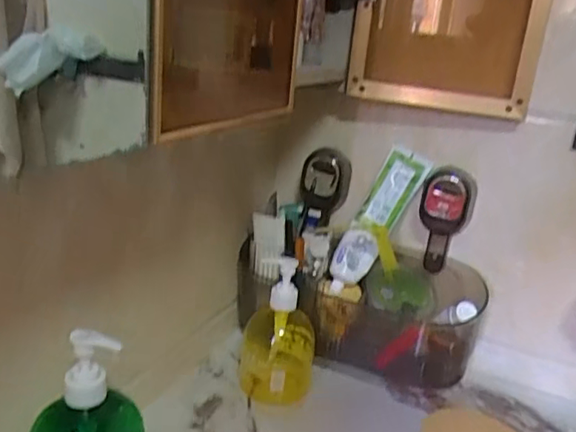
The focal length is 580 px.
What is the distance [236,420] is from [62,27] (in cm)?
64.9

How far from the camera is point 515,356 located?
2.424ft

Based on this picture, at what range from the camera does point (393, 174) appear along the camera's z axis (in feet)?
2.363

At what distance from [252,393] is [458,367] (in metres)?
0.247

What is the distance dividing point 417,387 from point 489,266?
0.564 feet

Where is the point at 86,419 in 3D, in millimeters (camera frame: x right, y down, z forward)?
(-153, 155, 445)

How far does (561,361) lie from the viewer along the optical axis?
72.3 cm

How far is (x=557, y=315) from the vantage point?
2.346ft

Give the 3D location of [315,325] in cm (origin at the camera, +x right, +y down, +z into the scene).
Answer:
(3.3, 13.5, 71.6)

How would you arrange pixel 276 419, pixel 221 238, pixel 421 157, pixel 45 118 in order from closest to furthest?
pixel 276 419 < pixel 421 157 < pixel 221 238 < pixel 45 118

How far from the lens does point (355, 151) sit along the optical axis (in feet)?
2.470

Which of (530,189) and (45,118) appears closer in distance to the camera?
(530,189)

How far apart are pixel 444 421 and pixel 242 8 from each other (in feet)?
1.352

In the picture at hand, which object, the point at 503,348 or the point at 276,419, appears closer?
the point at 276,419

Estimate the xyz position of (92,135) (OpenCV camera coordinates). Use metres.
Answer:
(-0.368, -0.151, 1.098)

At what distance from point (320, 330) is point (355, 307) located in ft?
0.171

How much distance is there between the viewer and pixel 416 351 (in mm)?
683

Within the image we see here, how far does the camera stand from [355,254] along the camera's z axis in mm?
733

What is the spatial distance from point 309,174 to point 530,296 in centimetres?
31.3

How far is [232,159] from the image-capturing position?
72.9 cm

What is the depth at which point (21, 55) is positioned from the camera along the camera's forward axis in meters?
0.964

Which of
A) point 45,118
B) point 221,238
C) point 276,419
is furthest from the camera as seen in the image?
point 45,118

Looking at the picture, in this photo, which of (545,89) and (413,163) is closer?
(545,89)
